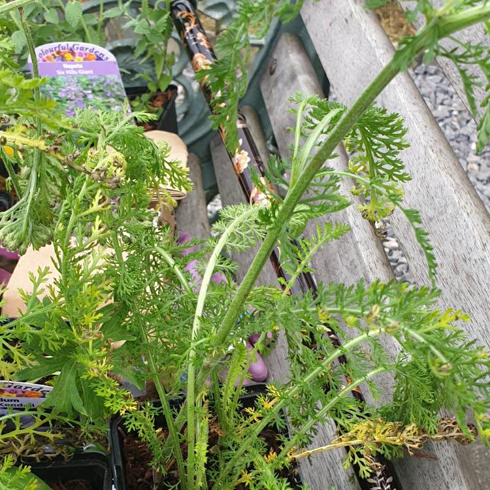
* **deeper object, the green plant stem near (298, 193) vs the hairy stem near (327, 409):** hairy stem
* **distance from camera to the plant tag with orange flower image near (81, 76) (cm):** 78.3
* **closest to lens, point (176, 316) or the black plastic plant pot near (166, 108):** point (176, 316)
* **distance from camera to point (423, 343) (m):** 0.476
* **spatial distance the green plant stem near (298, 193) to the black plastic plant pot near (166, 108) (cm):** 48.7
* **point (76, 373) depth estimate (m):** 0.555
